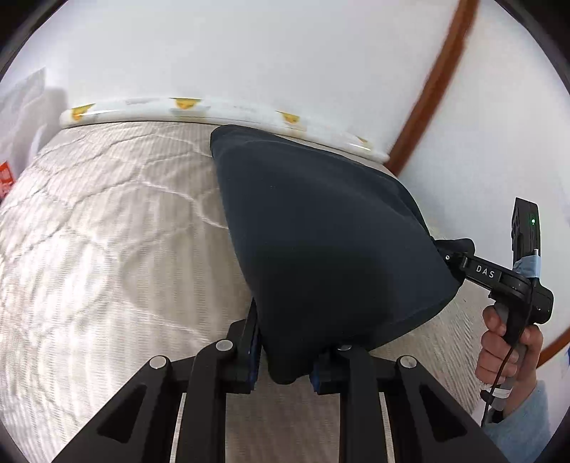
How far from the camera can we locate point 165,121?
1.195ft

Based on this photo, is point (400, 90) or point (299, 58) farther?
point (400, 90)

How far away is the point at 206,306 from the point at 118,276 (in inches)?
3.13

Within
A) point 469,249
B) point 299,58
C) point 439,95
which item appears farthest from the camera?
point 439,95

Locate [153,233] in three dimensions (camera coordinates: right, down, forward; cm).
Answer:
(-12.2, -1.2, 18.3)

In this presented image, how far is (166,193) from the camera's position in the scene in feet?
0.739

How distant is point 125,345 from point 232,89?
0.521 m

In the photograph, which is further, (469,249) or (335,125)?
(335,125)

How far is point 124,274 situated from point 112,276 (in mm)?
11

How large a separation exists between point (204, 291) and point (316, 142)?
0.500m

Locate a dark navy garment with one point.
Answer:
(321, 232)

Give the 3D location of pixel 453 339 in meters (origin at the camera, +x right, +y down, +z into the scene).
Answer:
(0.246, 0.136, 0.221)

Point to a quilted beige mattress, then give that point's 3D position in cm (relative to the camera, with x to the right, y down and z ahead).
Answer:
[107, 249], at (-15.6, 0.4, 15.2)

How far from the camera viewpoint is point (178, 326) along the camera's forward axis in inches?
5.44

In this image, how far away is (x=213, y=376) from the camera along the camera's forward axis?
59 millimetres

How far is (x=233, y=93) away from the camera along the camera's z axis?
416 millimetres

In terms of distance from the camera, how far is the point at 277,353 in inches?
3.62

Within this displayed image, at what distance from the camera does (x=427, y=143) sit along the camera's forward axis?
604 millimetres

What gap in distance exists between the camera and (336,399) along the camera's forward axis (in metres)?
0.136
